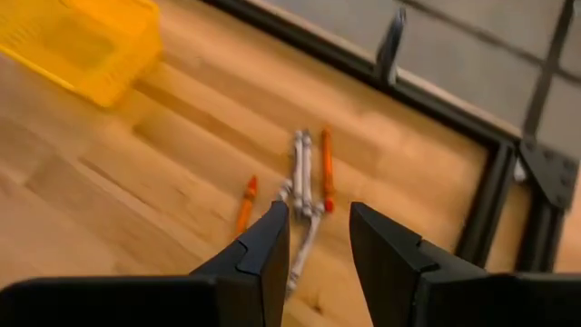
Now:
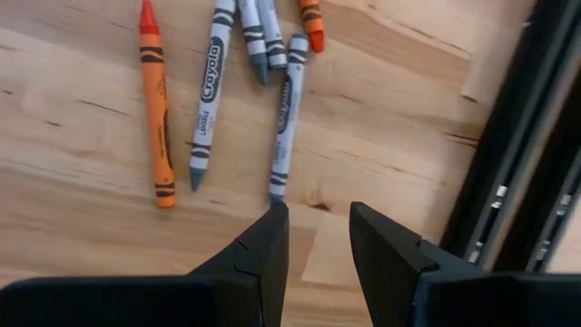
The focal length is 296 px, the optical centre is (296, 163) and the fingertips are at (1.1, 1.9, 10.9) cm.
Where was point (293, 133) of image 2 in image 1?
[307, 251]
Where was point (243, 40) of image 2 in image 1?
[292, 198]
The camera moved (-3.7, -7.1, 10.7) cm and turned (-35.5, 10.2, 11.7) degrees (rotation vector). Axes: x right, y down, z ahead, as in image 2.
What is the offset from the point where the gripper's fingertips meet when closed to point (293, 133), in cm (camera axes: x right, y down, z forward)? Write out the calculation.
Match in image 1: (307, 251)
Lens distortion: small
Corrected for the turn = (307, 251) rotated by (35.5, -10.2, -11.7) degrees = (251, 64)
Shift in y = 64 - 133 = -69 px
Pixels from centre = 64 - 163 = -99 px
Depth = (focal length * move down - pixels from centre * move ahead) / shift = (296 * (-7.1) - (-99) * 10.7) / (-69) = (-2101.6 - (-1059.3)) / (-69) = -1042.3 / (-69) = 15.1 cm
Right of the camera = (x - centre x) * depth / focal length = (293 - 296) * 15.1 / 296 = -0.2 cm
Down from the camera = (y - centre y) * depth / focal length = (133 - 163) * 15.1 / 296 = -1.5 cm
From the fingertips = (right, down, depth) - fingertips = (-0.2, -1.5, 15.1) - (1.1, 1.9, 10.9) = (-1.3, -3.4, 4.2) cm
Between the fingers? no
